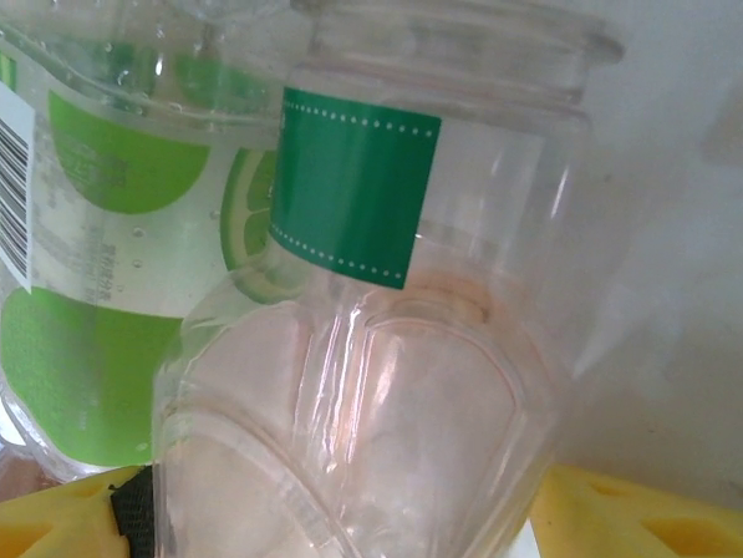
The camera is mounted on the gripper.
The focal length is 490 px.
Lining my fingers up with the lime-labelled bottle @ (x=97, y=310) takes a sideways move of 42 mm to the left.
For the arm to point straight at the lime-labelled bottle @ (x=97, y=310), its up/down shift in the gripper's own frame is 36 mm up.
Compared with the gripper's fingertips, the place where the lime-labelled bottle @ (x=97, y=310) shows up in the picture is higher.
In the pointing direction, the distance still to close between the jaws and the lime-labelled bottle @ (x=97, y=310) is 5 mm.
